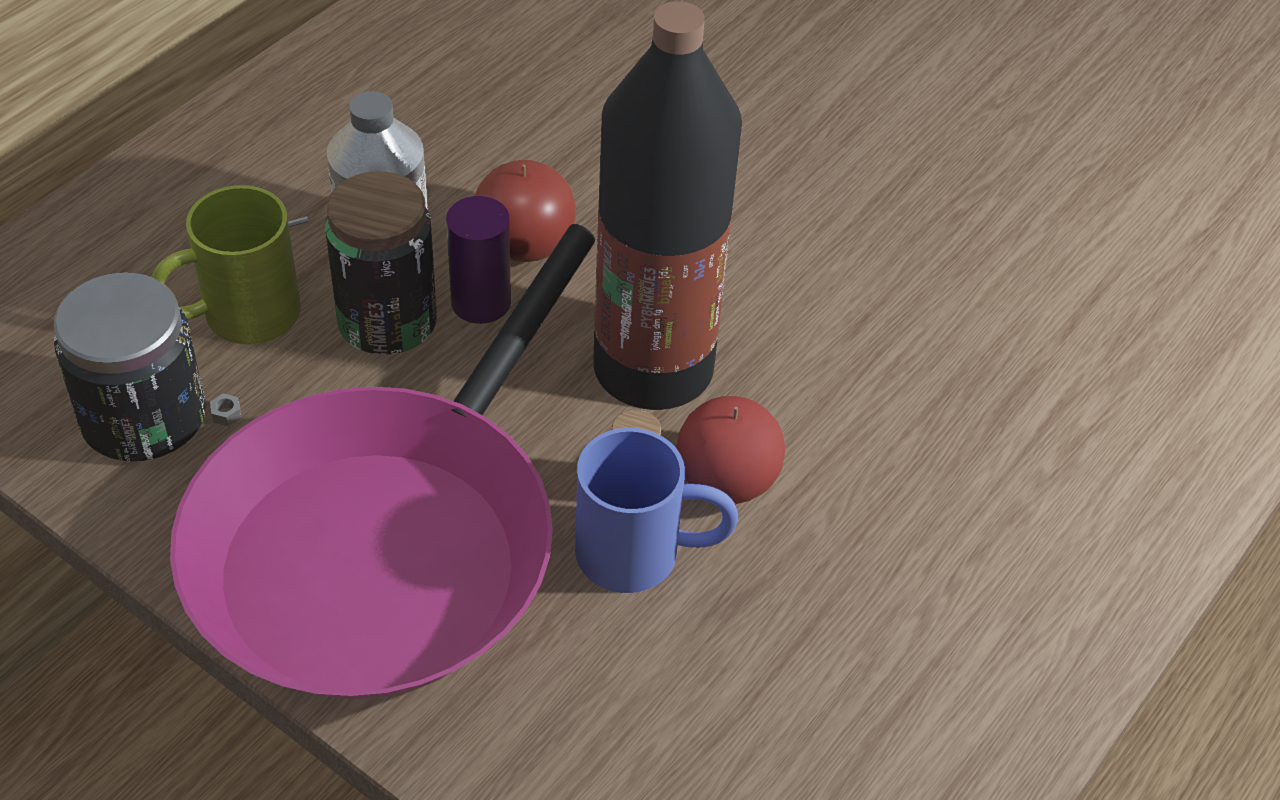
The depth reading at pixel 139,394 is 115 cm.
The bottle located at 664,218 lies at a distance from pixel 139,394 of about 36 cm.
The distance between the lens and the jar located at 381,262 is 120 cm.
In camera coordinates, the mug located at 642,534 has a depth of 111 cm.
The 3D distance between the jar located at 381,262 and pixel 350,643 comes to 26 cm.
